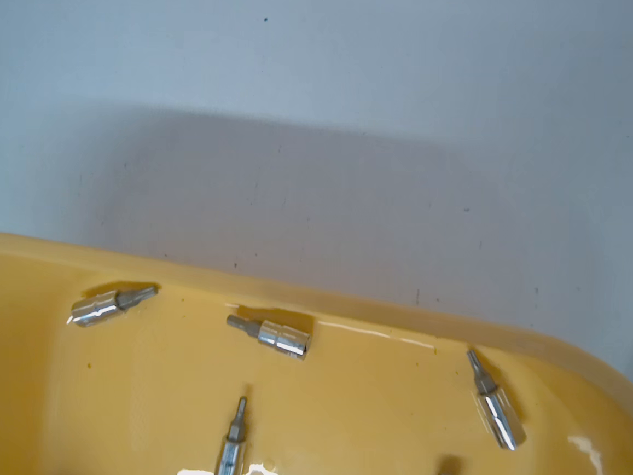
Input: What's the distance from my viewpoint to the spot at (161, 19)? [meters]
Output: approximately 0.178 meters
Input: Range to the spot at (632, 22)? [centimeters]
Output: approximately 16.3 centimeters
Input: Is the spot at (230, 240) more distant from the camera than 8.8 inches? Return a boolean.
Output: false
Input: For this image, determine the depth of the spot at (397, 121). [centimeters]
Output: approximately 16.8 centimeters
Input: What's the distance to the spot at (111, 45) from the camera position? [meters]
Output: approximately 0.179 meters
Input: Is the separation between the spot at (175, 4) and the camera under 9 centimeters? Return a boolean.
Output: false
